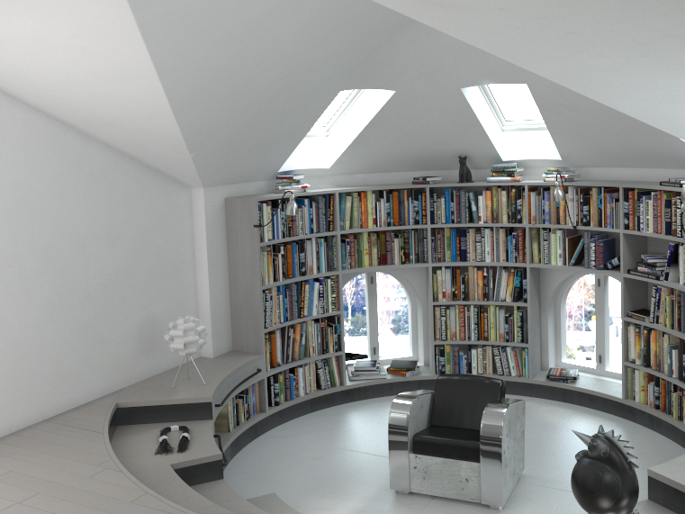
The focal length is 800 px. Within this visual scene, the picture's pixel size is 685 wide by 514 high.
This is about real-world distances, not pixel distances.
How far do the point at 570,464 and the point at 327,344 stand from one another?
2486 mm

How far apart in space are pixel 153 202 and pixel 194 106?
58.9 inches

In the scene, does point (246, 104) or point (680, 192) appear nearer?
point (246, 104)

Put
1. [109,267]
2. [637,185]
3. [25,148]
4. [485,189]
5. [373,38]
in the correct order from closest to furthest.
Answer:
[25,148] → [373,38] → [109,267] → [637,185] → [485,189]

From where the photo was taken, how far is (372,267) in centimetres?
769

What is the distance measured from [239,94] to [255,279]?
6.79ft

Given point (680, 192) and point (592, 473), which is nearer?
point (592, 473)

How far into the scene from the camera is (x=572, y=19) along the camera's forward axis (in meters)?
3.18

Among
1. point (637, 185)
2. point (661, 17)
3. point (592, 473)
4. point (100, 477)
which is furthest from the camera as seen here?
point (637, 185)

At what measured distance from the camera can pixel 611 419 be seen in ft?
23.2

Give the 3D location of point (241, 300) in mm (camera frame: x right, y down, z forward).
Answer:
(-886, 376, 7064)

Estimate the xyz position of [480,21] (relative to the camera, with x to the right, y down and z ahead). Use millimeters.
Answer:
(583, -996, 3308)

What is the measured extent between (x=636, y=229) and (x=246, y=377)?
3.52 metres

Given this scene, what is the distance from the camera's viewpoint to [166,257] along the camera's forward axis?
21.6ft

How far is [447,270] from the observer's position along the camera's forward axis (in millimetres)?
7795

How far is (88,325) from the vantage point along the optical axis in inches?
233

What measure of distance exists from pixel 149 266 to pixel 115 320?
1.74ft

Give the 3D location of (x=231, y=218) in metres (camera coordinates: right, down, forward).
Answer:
(-0.97, -0.34, 6.98)

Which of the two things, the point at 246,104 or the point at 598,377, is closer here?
the point at 246,104

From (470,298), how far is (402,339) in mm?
18928

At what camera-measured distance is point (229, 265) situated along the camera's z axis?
23.2 ft

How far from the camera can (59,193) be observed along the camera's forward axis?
5606 mm

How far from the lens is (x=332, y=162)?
7.57 metres
